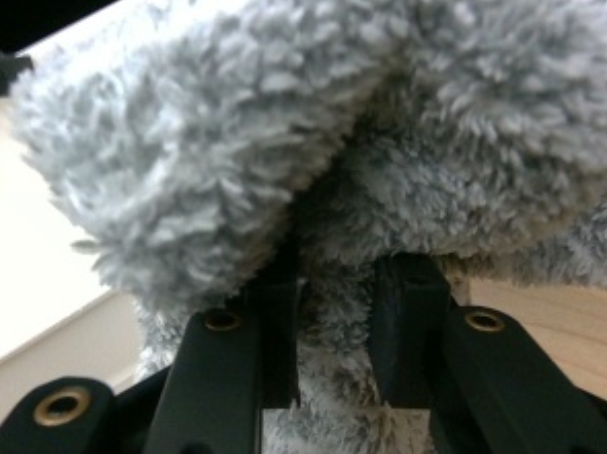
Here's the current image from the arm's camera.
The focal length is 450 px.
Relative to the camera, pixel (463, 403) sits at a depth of 71mm.
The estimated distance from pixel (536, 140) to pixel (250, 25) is 46mm.
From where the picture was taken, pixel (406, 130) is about 76mm away.
